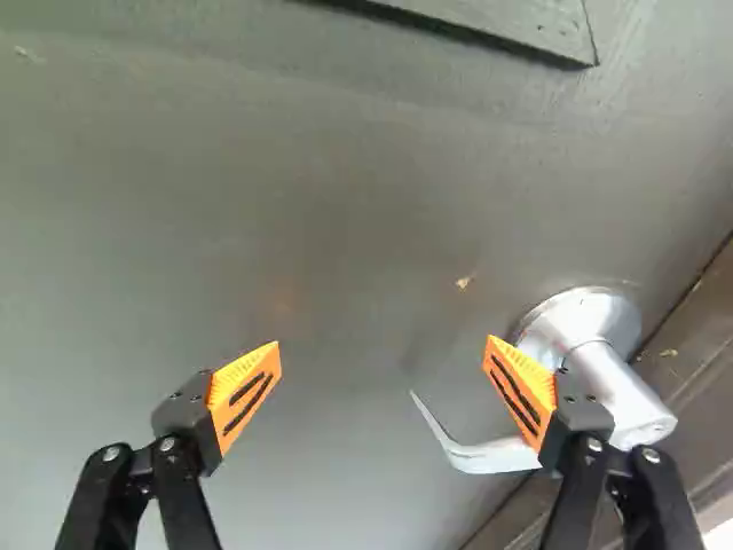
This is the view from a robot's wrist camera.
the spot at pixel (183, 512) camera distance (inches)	3.2
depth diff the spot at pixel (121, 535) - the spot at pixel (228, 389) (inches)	-1.7
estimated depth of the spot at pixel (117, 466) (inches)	3.8
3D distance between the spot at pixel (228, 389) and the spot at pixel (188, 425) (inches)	1.0
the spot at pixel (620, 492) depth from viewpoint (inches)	4.0
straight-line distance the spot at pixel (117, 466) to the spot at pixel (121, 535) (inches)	0.9
